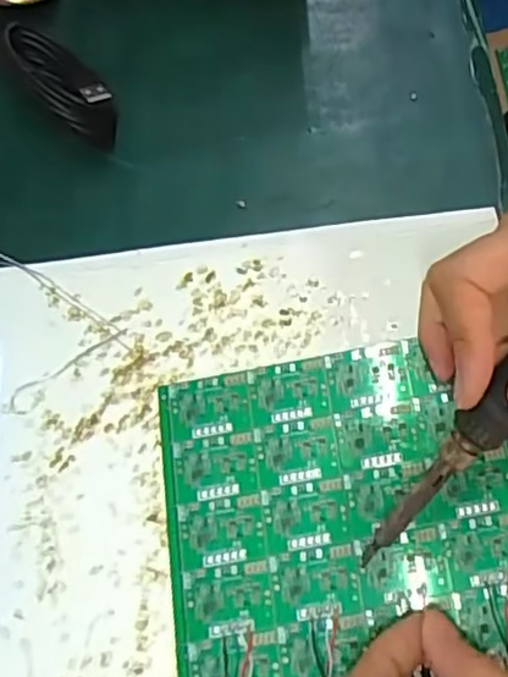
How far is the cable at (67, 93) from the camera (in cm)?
36.0
